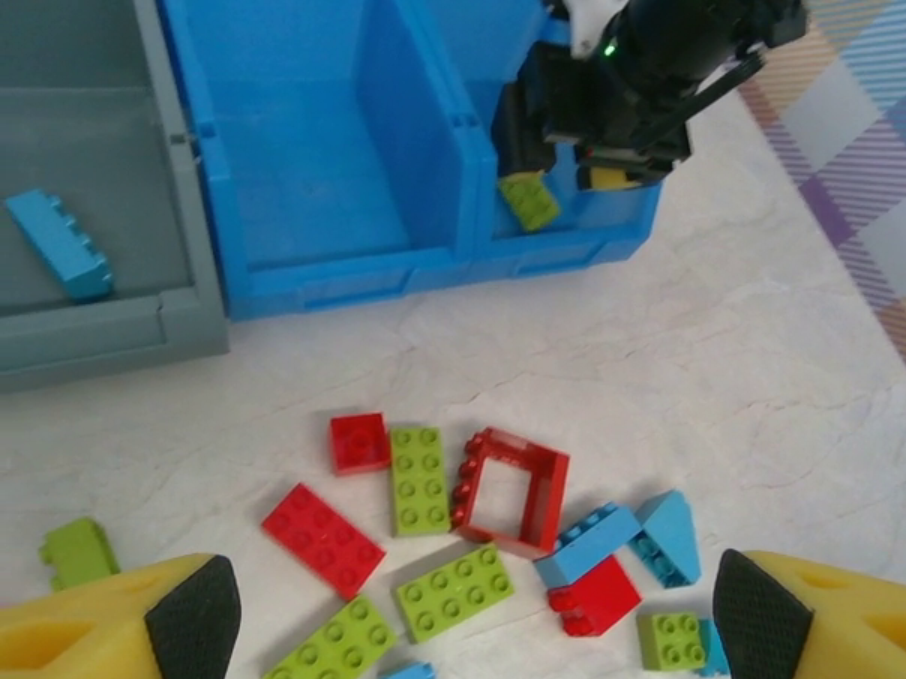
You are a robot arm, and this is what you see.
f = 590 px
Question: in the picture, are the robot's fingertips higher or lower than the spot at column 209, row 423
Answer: lower

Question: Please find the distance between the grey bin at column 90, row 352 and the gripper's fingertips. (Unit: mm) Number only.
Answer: 287

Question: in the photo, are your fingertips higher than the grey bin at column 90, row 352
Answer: no

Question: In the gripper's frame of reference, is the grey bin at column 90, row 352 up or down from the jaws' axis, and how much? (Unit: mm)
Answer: down 55

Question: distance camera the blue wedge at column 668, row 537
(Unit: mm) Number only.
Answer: 371

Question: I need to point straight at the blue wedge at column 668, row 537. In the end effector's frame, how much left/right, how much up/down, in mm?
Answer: right 124, down 190

